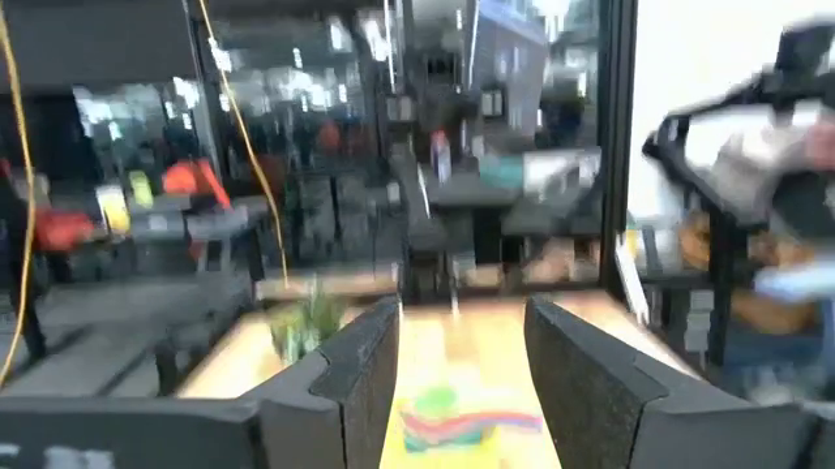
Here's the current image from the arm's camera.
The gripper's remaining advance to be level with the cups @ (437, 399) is 271 mm.
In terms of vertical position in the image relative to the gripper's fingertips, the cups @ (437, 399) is further down.
